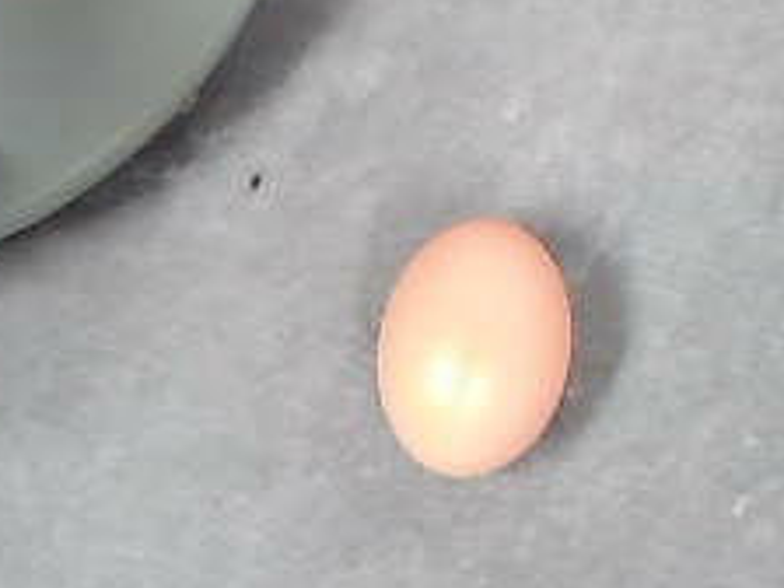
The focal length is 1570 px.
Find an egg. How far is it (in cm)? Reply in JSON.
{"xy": [474, 344], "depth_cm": 34.0}
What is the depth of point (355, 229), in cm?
39.9
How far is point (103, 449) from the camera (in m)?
0.392
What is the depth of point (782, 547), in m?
0.341
